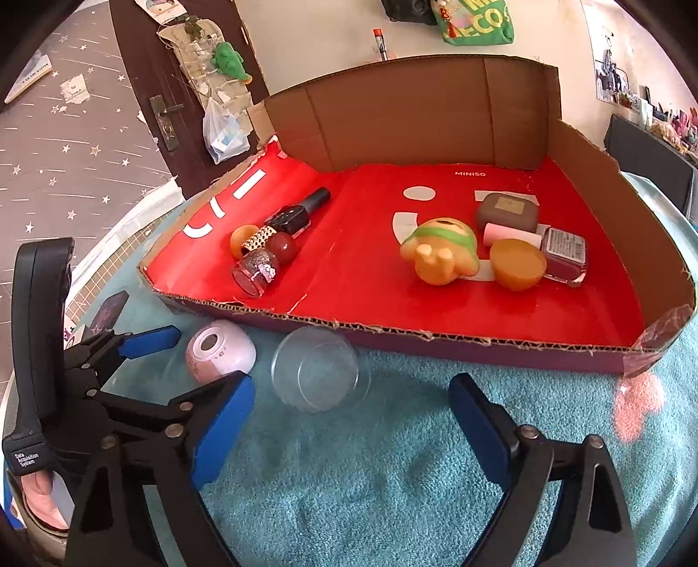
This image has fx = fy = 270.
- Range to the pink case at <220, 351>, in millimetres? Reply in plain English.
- The camera is separated from the pink case at <220, 351> by 144 millimetres.
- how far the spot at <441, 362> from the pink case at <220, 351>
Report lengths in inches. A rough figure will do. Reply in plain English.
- As the crow flies, the spot at <441, 362> to the pink case at <220, 351> is 5 inches.
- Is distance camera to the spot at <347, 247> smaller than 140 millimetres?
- No.
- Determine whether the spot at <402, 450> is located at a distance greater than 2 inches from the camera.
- Yes.
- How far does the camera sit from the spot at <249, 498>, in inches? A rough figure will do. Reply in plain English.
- The spot at <249, 498> sits 4 inches from the camera.
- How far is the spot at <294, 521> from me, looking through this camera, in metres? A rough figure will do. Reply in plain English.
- Measured from the camera, the spot at <294, 521> is 0.09 metres away.
